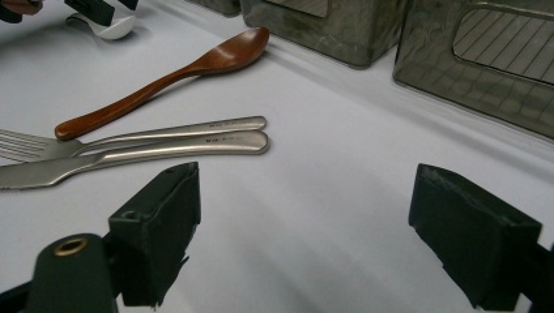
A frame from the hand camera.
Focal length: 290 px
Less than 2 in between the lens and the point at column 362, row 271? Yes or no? no
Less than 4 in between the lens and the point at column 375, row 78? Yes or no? no
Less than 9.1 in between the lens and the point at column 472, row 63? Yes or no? yes
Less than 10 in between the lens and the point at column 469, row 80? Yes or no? yes
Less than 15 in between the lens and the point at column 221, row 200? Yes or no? yes
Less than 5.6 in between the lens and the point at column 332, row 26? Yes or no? no
